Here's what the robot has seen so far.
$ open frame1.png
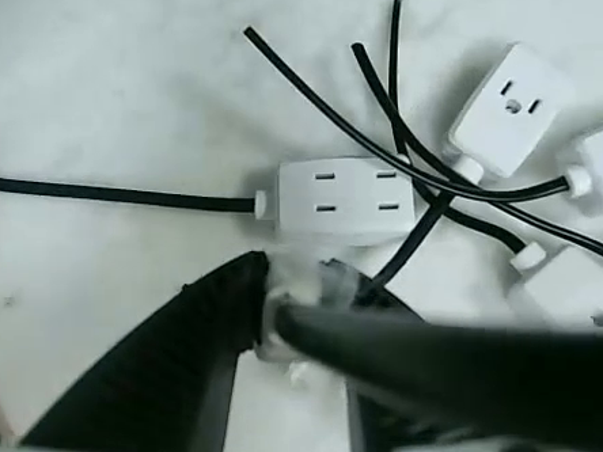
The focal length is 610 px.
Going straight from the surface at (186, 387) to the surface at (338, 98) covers 16.8 cm.
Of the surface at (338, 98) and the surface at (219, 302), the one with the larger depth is the surface at (338, 98).
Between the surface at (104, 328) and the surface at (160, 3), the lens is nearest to the surface at (104, 328).
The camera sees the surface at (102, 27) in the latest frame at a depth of 25.4 cm.
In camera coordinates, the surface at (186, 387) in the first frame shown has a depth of 9.7 cm.
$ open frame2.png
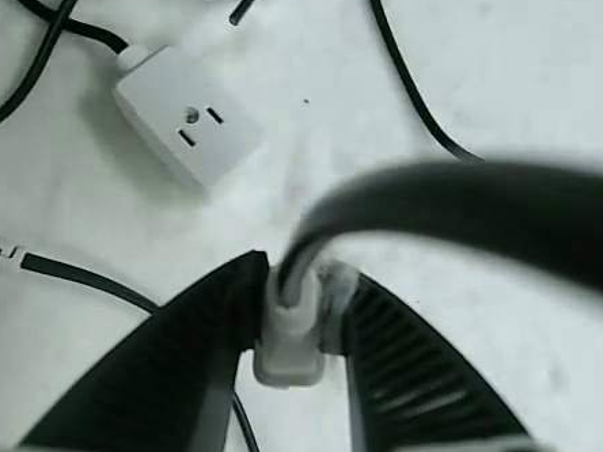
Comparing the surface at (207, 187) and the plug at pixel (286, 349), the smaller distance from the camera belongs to the plug at pixel (286, 349).
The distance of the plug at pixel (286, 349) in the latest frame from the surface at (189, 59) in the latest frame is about 11.5 cm.
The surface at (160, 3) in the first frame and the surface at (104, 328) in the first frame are 13.5 cm apart.
